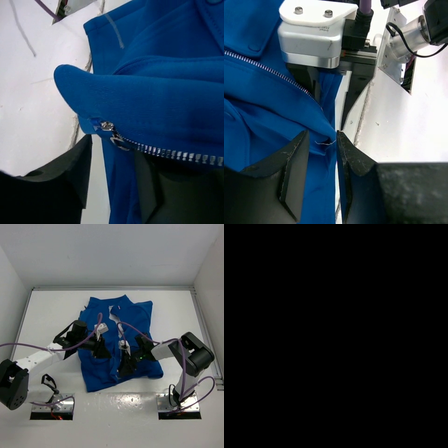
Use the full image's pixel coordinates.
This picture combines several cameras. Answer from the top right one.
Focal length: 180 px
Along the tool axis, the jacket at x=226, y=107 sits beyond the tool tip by 49 mm.
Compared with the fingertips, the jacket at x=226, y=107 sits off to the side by 104 mm left.
